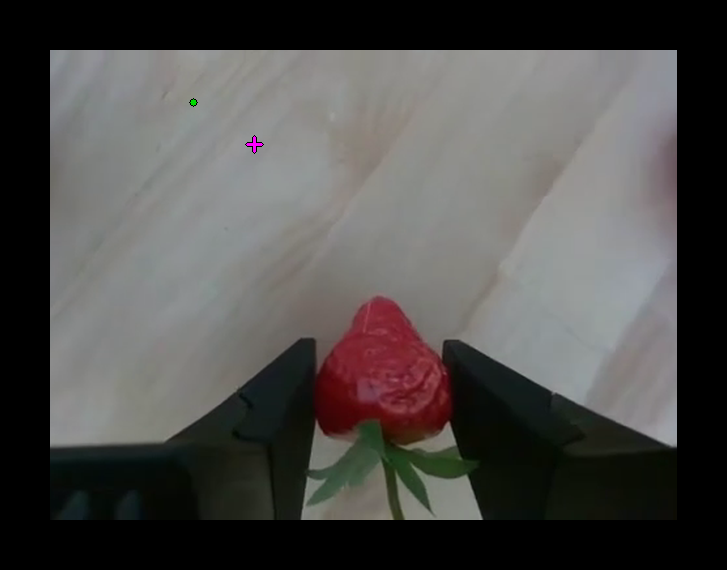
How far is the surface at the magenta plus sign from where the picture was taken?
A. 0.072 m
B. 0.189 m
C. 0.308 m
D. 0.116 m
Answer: D
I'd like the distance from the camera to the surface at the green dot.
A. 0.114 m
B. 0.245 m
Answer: A
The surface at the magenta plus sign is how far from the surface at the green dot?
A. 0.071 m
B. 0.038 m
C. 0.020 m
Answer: C
